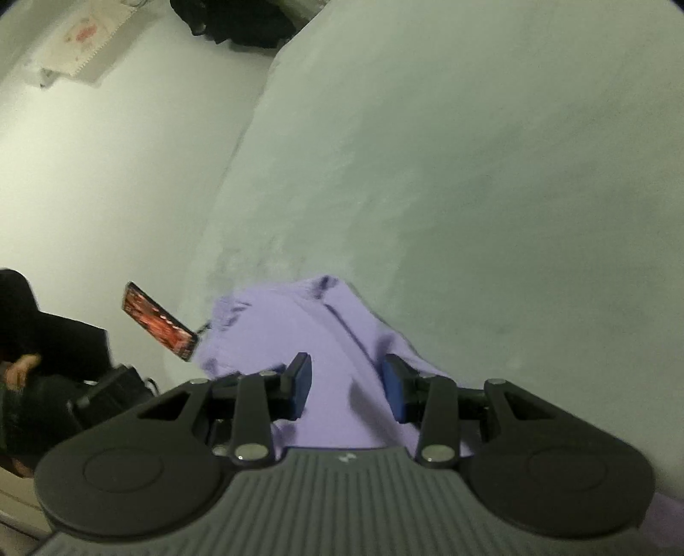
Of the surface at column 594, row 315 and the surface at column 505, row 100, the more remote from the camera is the surface at column 505, row 100.
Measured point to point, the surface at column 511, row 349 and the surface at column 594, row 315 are 3.2 cm apart.
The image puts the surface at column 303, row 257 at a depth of 25.0 cm.
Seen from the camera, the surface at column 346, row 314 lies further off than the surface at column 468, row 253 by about 5.4 cm.
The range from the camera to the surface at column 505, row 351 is 10.1 cm.
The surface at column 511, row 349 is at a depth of 10.0 cm.
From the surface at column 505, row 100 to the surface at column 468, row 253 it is 8.6 cm.
